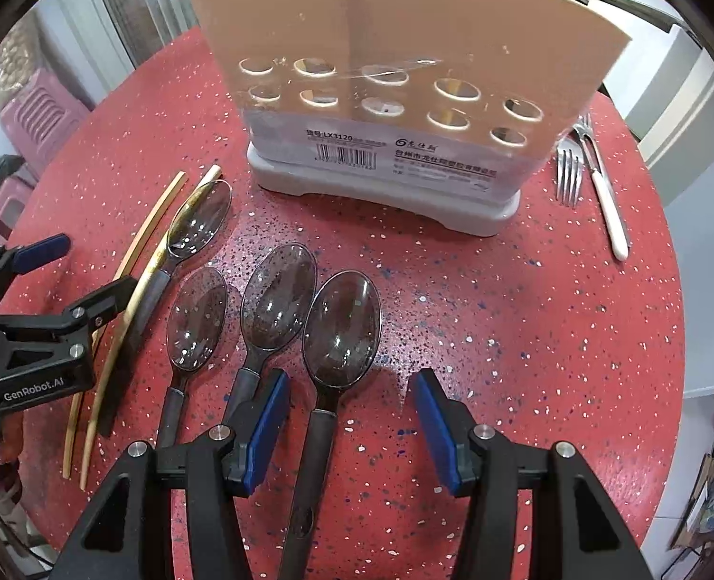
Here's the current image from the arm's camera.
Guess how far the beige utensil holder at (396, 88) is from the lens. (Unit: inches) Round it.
Depth: 3 inches.
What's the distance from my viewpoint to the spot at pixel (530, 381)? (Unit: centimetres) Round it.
About 13 centimetres from the camera.
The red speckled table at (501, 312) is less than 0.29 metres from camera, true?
Yes.
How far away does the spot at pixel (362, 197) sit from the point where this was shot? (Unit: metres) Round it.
0.15 metres, roughly.
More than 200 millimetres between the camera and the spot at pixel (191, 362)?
No.
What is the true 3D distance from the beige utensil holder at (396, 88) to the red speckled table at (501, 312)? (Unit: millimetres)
Close to 116 millimetres.
